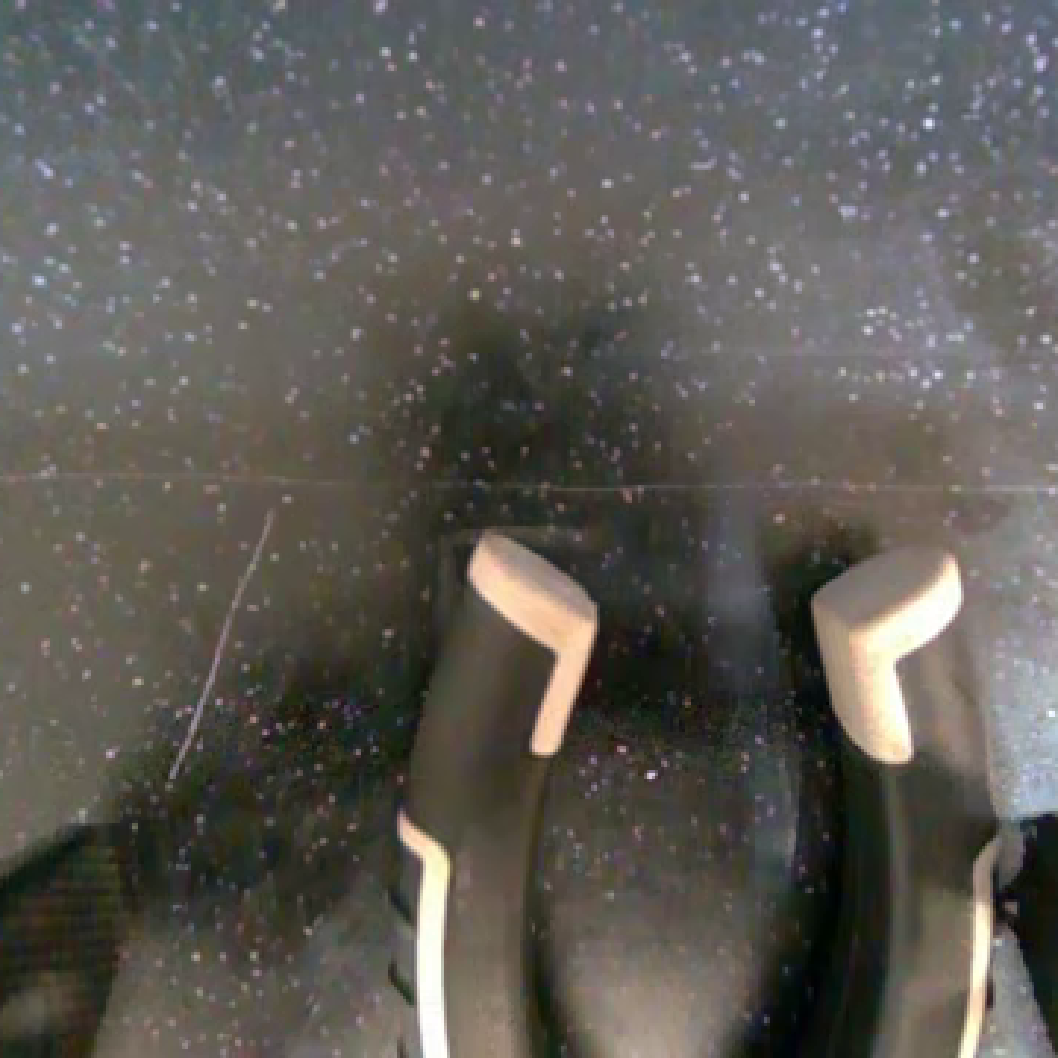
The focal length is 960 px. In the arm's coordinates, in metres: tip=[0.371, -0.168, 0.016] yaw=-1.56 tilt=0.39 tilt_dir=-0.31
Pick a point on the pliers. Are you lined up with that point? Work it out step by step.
Pliers: at (486, 794)
Going straight down, the gripper lands at: (549, 884)
Gap right in the image ≈ -0.006 m
Gap up in the image ≈ 0.015 m
Image right, in the arm's axes = (cos(yaw), sin(yaw)) = (cos(-1.56), sin(-1.56)) = (0.011, -1.000)
Image up, in the arm's axes = (-sin(yaw), cos(yaw)) = (1.000, 0.011)
Move = gap right × image right + gap up × image up = -0.006 × (0.011, -1.000) + 0.015 × (1.000, 0.011) = (0.015, 0.006) m
Target = tip + move = (0.371, -0.168) + (0.015, 0.006) = (0.386, -0.162) m
Distance to move = √(0.015² + 0.006²) = 0.016 m
Lined up (within 0.02 m)? 0.016 < 0.02, so yes
